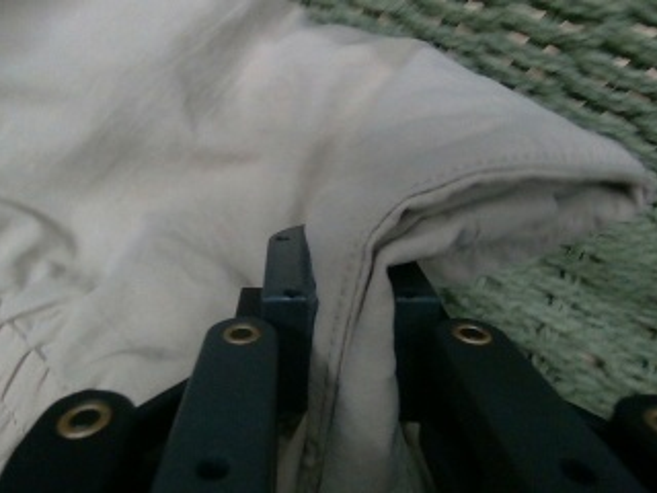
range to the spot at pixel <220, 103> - 5.2 inches.
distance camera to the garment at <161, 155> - 5.1 inches.
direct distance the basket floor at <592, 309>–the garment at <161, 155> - 5.6 inches.
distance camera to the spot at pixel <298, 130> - 5.0 inches.
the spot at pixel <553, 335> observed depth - 5.7 inches.
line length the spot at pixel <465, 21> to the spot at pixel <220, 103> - 3.0 inches.
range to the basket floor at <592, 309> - 5.8 inches.
